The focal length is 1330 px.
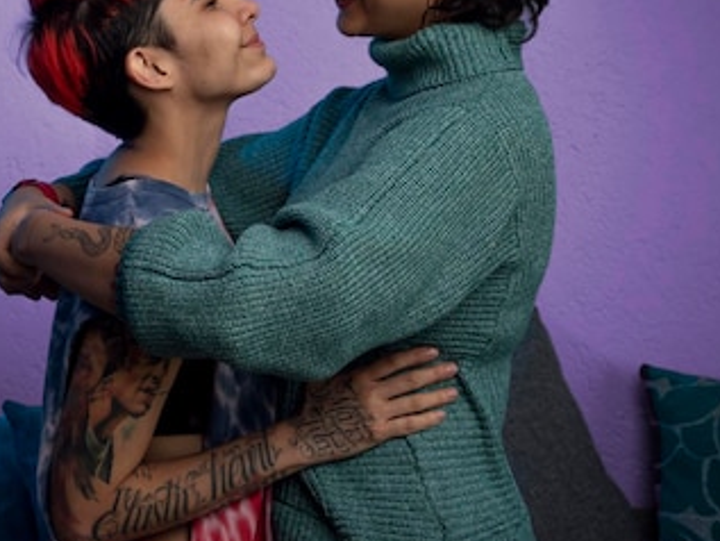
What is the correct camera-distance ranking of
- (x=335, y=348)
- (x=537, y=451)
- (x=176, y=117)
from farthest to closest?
(x=537, y=451) → (x=176, y=117) → (x=335, y=348)

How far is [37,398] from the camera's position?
2.29m

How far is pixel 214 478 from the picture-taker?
128cm

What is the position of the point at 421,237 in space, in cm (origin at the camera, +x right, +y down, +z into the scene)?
(5, -3, 117)

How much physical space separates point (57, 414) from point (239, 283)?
1.05 feet

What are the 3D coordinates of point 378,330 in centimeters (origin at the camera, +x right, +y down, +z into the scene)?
(2, 5, 117)

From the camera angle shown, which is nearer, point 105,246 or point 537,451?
point 105,246

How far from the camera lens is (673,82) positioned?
2.36 meters

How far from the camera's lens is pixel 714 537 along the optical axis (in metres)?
2.18

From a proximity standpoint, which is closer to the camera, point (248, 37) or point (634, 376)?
point (248, 37)

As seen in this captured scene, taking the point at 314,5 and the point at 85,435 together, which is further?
the point at 314,5

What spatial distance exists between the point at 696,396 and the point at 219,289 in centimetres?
142

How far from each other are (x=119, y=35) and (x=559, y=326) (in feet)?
4.12

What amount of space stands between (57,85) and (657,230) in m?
1.33

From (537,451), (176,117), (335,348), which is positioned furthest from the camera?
(537,451)

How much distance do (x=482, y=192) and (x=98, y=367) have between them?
1.31 ft

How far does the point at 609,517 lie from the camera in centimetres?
220

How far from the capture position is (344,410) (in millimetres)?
1290

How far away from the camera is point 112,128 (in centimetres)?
142

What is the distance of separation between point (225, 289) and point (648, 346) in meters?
1.48

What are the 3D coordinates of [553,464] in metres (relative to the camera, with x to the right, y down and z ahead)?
(0.30, 0.30, 2.14)

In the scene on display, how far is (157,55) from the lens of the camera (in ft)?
4.47

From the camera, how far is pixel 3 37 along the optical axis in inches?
84.2
